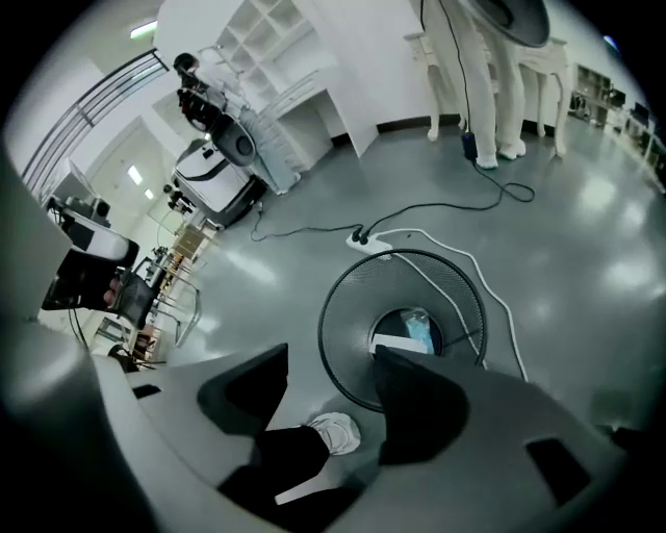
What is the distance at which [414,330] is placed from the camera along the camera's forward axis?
36.4cm

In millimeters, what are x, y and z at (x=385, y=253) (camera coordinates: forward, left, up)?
(255, -89, 30)

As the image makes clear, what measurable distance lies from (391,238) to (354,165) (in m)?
0.861

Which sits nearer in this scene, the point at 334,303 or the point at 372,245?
the point at 334,303

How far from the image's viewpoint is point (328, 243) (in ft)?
2.417

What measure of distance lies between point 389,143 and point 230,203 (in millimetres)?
1787

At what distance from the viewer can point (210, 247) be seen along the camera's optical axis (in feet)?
6.293

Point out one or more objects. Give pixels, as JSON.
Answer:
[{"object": "black mesh trash bin", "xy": [349, 323]}]

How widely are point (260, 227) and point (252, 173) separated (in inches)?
44.53

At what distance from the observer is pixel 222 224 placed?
1.773 m

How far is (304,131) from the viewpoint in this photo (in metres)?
1.268

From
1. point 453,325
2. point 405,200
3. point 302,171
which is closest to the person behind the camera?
point 453,325

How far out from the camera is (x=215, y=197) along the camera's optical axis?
1.466 m

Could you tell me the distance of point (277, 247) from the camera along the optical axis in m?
0.943

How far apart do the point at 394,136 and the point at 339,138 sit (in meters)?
0.724

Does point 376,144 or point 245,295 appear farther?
point 376,144

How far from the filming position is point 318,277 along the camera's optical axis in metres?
0.653

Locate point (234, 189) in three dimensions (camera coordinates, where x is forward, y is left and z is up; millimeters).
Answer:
(1574, 1157, 964)
